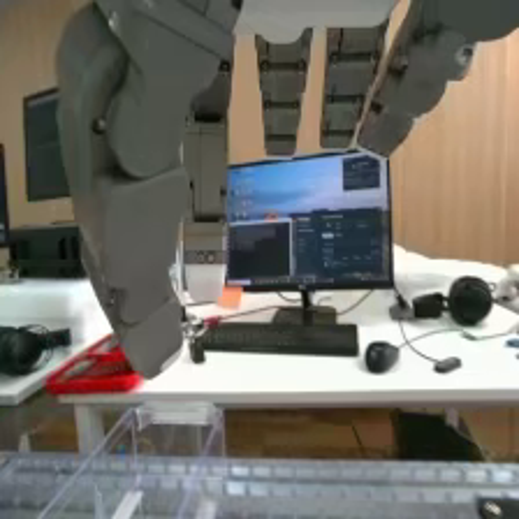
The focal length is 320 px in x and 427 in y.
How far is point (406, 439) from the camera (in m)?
0.94
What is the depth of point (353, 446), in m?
1.70
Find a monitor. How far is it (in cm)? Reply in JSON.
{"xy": [318, 223], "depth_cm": 98.8}
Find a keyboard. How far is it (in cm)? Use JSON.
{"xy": [239, 337], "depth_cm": 88.8}
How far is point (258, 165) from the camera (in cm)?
104.5
